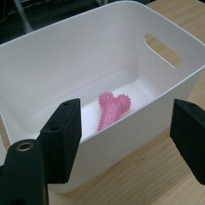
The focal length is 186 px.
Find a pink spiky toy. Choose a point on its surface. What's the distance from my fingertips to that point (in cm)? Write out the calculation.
Where the fingertips would meet: pixel (124, 114), depth ≈ 11.4 cm
Pink spiky toy: pixel (113, 108), depth ≈ 30.7 cm
Forward = object depth − fingertip depth = 30.7 − 11.4 = 19.3 cm
Right of the fingertips ≈ -0.2 cm
Down from the fingertips ≈ 0.1 cm
Straight-line distance = √(forward² + right² + down²) = √(19.3² + (-0.2)² + 0.1²) = 19.3 cm
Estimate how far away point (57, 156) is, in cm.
7.3
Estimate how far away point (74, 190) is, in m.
0.28
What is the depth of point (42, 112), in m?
0.34
